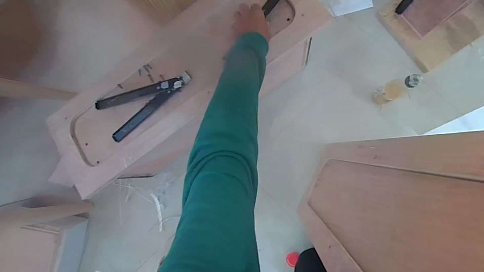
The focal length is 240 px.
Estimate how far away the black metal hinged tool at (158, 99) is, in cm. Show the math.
Edges: (111, 137), (187, 72)
Real size across the line of sight ~ 24.6 cm
Size in the image = sqrt((187 - 111)**2 + (137 - 72)**2) = 100 px
Distance = focal length * real size / size in the image = 240 * 24.6 / 100 = 59.0 cm
